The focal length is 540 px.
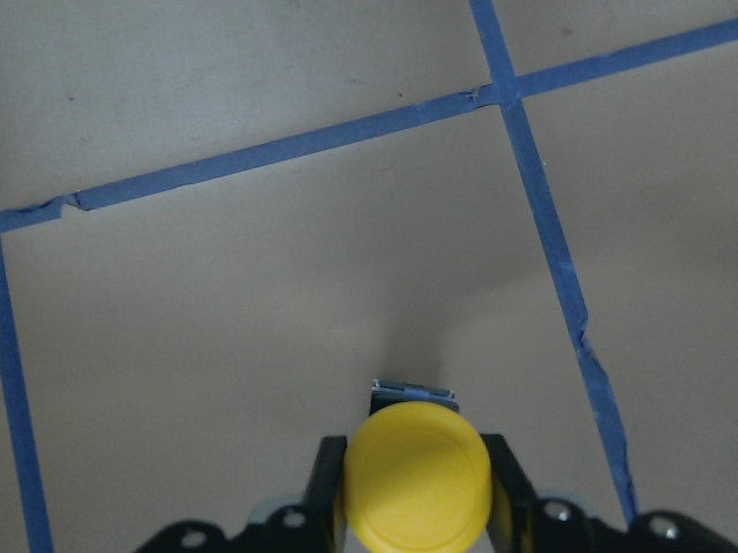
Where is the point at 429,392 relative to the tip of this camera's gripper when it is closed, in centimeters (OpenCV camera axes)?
(1.0, -1.4, 4.4)

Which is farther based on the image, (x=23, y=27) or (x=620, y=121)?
(x=23, y=27)

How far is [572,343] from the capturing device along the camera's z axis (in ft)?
0.734

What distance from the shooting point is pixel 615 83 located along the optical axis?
236 millimetres

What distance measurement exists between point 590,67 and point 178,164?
189 millimetres

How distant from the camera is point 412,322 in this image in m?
0.228

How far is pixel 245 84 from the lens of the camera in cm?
24.5

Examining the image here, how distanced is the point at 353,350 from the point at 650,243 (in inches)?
5.27

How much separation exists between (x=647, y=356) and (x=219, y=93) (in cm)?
21.9

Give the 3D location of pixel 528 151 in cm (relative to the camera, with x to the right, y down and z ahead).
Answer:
(6.9, -5.5, 23.4)

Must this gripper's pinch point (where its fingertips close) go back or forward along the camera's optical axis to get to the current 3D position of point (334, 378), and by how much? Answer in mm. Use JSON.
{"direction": "forward", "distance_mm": 67}

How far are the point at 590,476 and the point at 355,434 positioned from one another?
122mm

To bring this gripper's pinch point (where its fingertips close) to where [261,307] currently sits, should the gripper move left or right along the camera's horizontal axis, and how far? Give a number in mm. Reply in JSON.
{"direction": "left", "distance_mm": 59}

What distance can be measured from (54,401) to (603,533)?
0.222 m

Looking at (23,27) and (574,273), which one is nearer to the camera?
(574,273)

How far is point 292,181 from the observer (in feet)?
0.782

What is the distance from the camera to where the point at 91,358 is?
0.233 meters

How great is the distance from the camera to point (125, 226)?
24.0 centimetres

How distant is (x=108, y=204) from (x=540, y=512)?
0.217 meters

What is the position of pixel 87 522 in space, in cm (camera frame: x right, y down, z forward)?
(-12.0, 10.4, 22.5)

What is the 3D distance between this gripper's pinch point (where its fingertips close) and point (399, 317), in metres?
0.079

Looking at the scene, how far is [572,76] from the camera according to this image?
237 millimetres

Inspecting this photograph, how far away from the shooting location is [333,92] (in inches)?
9.55

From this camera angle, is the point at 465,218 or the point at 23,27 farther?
the point at 23,27

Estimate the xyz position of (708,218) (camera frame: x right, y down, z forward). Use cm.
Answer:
(14.3, -2.5, 22.7)
